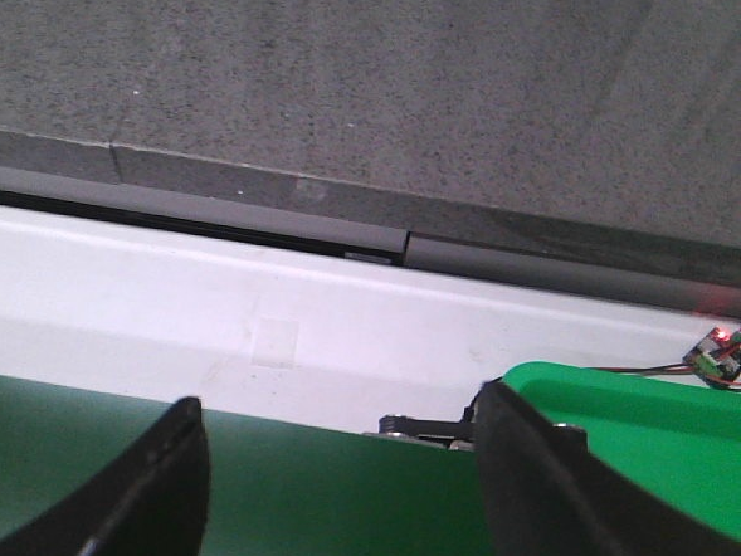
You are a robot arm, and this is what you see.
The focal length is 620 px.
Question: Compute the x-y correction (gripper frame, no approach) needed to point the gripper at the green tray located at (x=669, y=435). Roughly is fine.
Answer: 23 cm right, then 19 cm down

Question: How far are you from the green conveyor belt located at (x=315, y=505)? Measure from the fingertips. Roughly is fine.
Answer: about 23 cm

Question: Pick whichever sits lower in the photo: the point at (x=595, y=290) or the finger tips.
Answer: the finger tips

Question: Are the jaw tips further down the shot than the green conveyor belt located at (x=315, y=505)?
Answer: no

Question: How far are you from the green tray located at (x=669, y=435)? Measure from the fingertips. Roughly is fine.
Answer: about 41 cm

